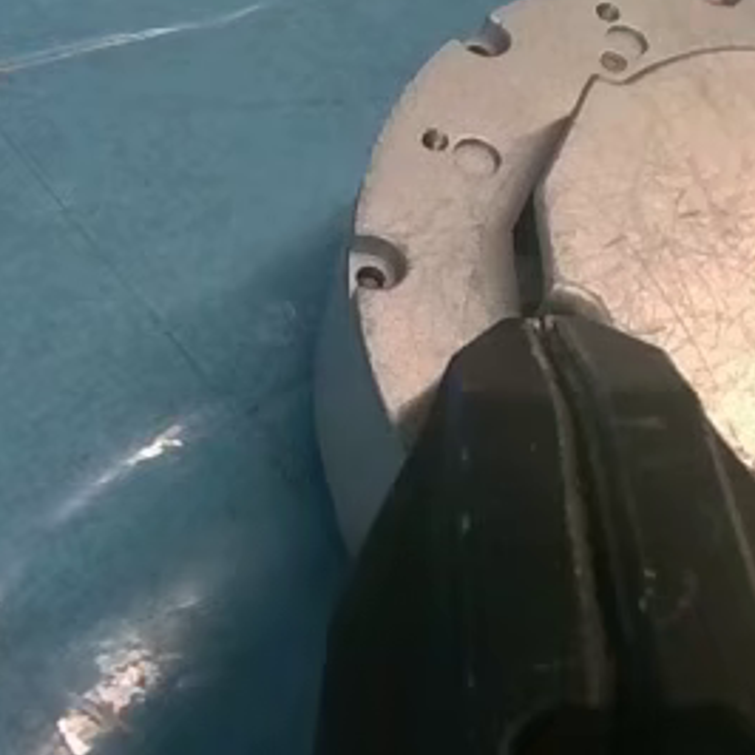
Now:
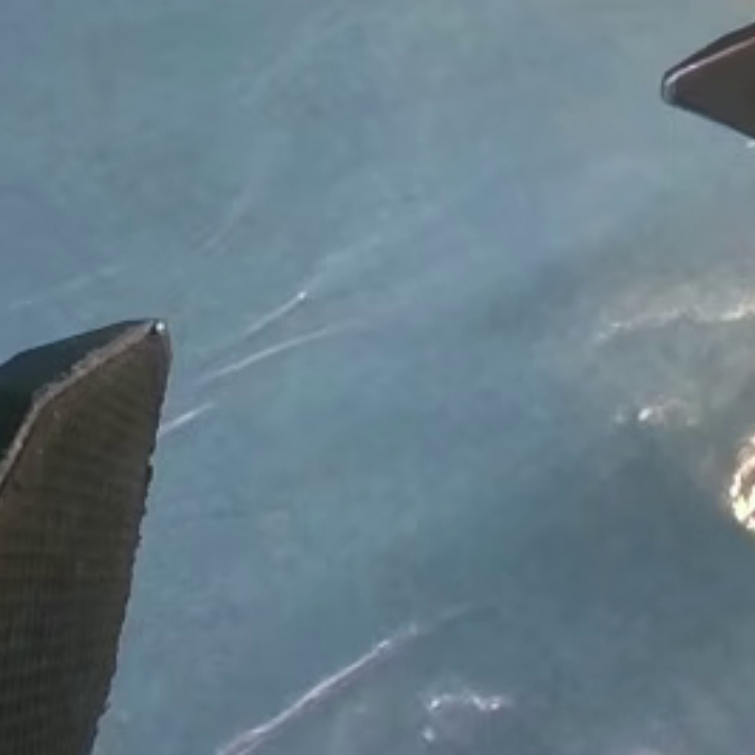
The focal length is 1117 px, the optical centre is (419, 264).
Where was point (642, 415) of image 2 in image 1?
out of view
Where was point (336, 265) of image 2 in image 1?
out of view
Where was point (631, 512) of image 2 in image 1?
out of view
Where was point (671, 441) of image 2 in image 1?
out of view
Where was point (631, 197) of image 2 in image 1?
out of view
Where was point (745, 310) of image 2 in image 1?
out of view
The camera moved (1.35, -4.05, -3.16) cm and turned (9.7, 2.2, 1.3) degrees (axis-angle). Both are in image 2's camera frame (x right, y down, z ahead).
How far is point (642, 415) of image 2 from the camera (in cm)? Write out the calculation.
In image 1: out of view, so can't triangulate
Depth by eye ≈ 25.1 cm
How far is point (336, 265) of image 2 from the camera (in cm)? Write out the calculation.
In image 1: out of view, so can't triangulate
Depth by eye ≈ 25.6 cm
